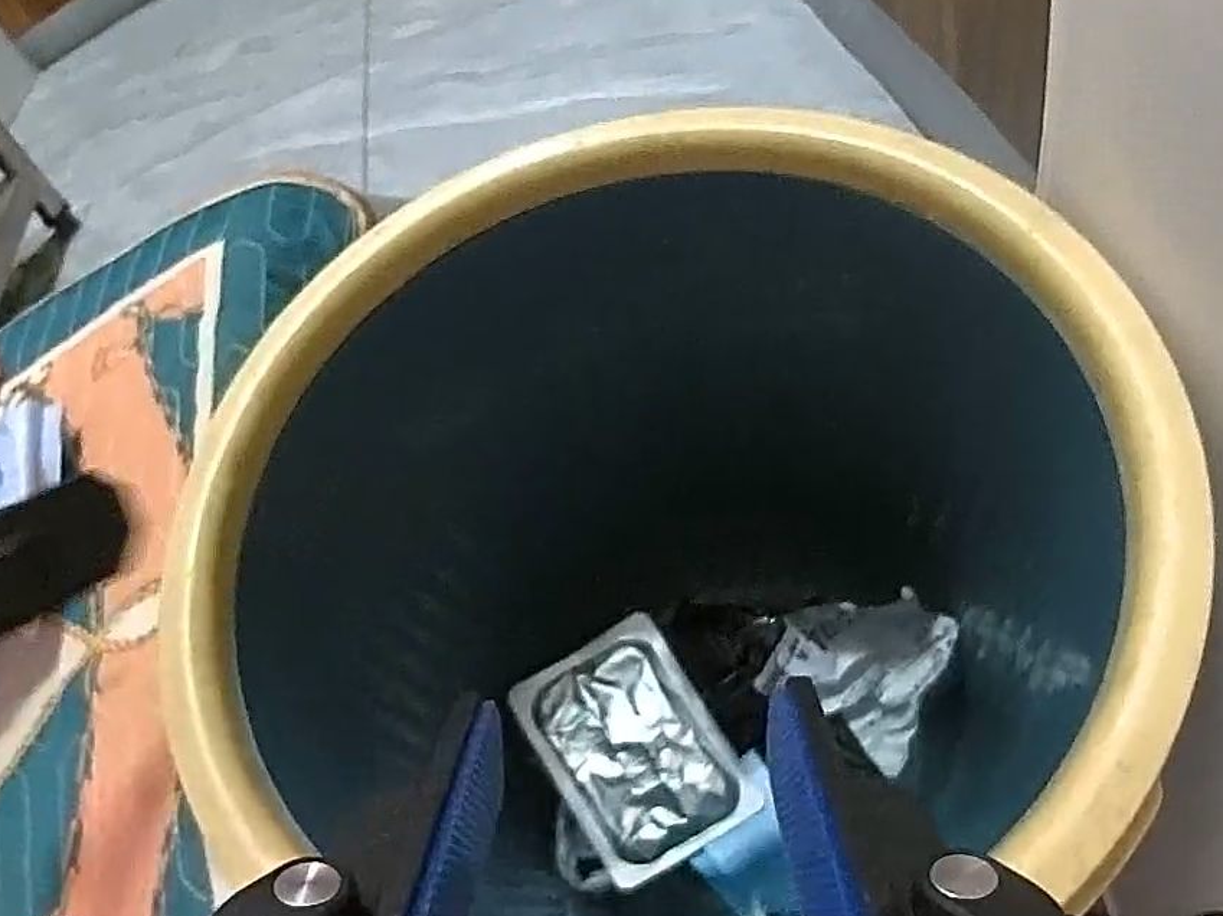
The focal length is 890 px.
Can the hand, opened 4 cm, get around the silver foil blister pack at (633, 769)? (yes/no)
No.
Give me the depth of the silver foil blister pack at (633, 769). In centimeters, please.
34.2 cm.
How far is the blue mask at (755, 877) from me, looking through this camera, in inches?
13.7 in.
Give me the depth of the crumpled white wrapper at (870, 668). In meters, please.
0.351 m.
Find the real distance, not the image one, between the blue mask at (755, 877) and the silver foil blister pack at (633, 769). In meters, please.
0.073 m.
